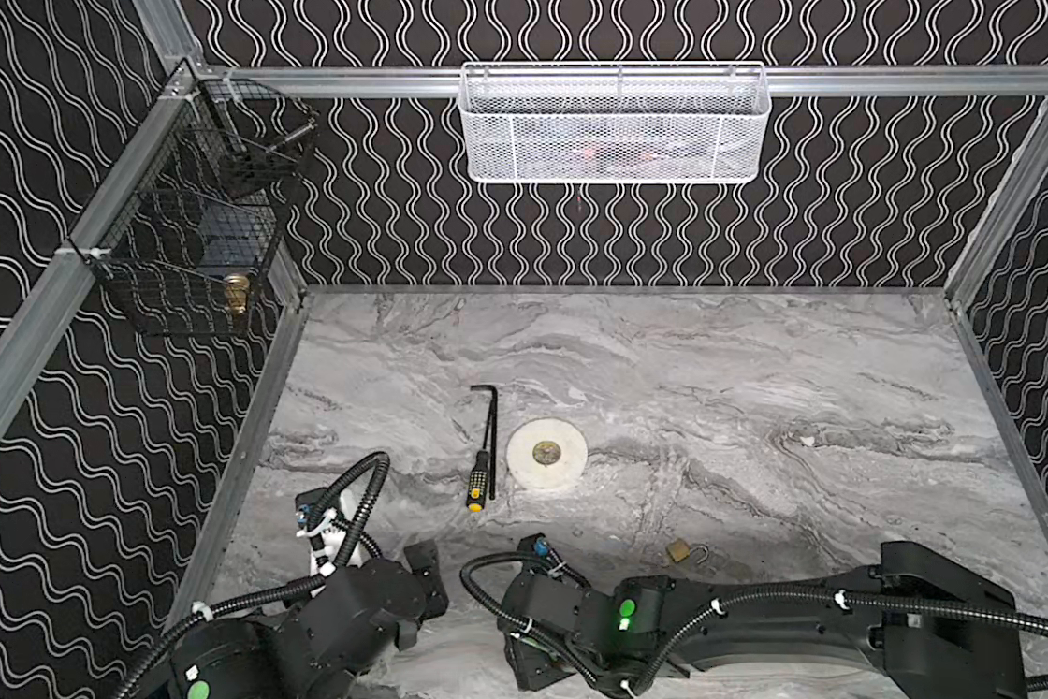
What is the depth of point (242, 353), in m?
1.12
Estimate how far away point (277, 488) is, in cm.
98.4
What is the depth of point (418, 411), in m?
1.07
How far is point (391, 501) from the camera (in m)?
0.97
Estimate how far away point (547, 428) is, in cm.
105.5
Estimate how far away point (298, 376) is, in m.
1.11
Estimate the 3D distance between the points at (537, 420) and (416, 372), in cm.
22.0
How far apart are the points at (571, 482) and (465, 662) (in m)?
0.27
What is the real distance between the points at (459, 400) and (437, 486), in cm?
14.8
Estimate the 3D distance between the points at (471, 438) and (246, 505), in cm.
32.0
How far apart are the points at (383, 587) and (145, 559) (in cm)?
54.6
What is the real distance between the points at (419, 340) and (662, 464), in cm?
45.3
